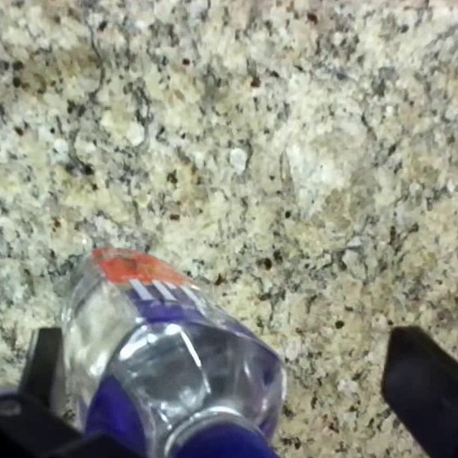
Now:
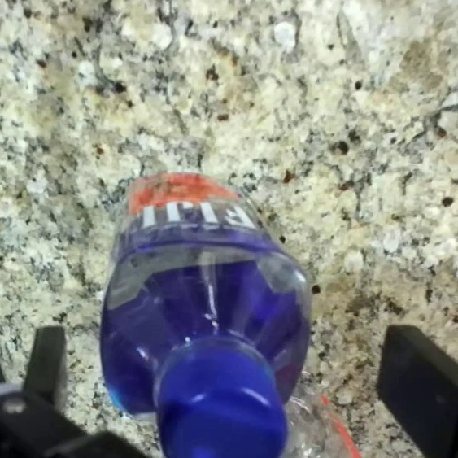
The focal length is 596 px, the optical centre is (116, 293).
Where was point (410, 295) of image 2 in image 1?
[299, 400]
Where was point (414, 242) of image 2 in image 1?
[309, 354]
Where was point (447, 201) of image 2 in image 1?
[339, 324]
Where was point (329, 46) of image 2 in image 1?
[271, 177]
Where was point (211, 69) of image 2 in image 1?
[172, 173]
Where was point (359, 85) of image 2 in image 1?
[288, 214]
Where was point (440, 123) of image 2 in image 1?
[343, 259]
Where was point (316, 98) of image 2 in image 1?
[253, 218]
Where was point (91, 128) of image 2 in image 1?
[53, 201]
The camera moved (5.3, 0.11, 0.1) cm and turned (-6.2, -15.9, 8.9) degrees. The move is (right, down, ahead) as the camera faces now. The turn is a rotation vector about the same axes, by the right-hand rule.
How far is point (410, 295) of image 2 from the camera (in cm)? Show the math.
In image 1: (299, 400)
Lens distortion: small
Corrected for the turn = (299, 400) rotated by (6.2, 15.9, -8.9) degrees = (510, 297)
Disparity in x = 510 - 410 = 100 px
Pixels from centre = 510 - 116 = 394 px
Depth = (focal length * move right - pixels from centre * move ahead) / disparity = (596 * 5.3 - 394 * 0.1) / 100 = (3158.8 - 39.4) / 100 = 3119.4 / 100 = 31.2 cm
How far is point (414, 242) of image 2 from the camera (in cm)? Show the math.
In image 1: (309, 354)
Lens distortion: small
Corrected for the turn = (309, 354) rotated by (6.2, 15.9, -8.9) degrees = (518, 244)
Disparity in x = 518 - 414 = 104 px
Pixels from centre = 518 - 116 = 402 px
Depth = (focal length * move right - pixels from centre * move ahead) / disparity = (596 * 5.3 - 402 * 0.1) / 104 = (3158.8 - 40.2) / 104 = 3118.6 / 104 = 30.0 cm
